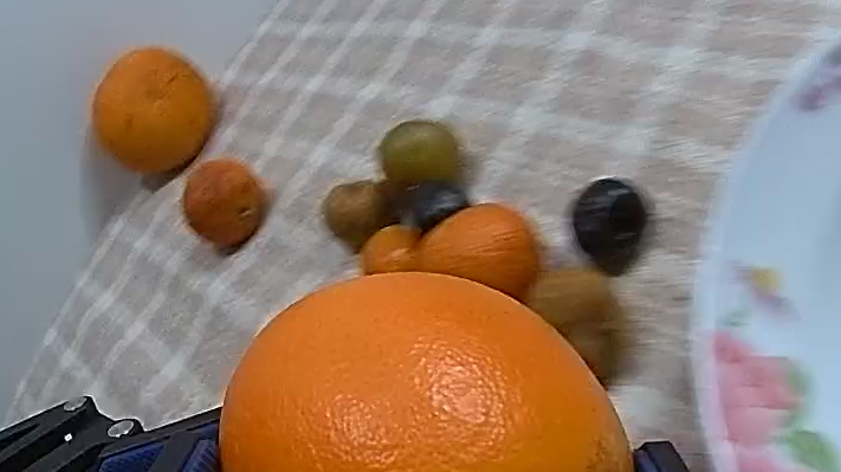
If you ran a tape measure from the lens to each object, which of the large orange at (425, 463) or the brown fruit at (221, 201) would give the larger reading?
the brown fruit
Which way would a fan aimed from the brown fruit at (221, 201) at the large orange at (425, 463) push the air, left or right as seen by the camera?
right
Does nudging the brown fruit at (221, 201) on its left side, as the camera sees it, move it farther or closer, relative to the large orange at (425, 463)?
closer
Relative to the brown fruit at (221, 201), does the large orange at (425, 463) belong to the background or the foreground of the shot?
the foreground
